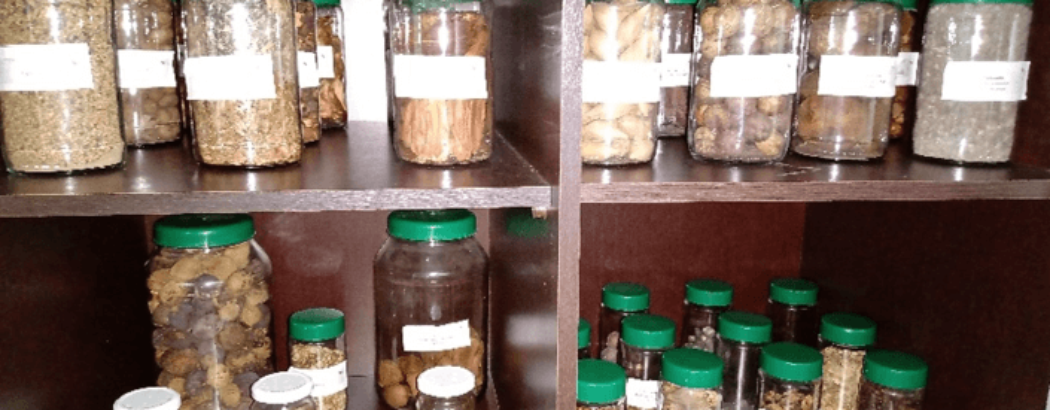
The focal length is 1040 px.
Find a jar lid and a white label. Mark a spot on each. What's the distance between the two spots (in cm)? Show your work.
Jar lid: pixel (203, 230), depth: about 89.5 cm
White label: pixel (985, 81), depth: about 85.2 cm
Gap in the image plane: about 66.6 cm
Depth gap = 89.5 - 85.2 = 4.3 cm
Total distance = sqrt(gap in the image plane^2 + depth gap^2) = sqrt(66.6^2 + 4.3^2) = 66.7 cm
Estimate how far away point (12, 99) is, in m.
0.779
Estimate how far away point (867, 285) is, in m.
1.073
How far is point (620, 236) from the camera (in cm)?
114.4
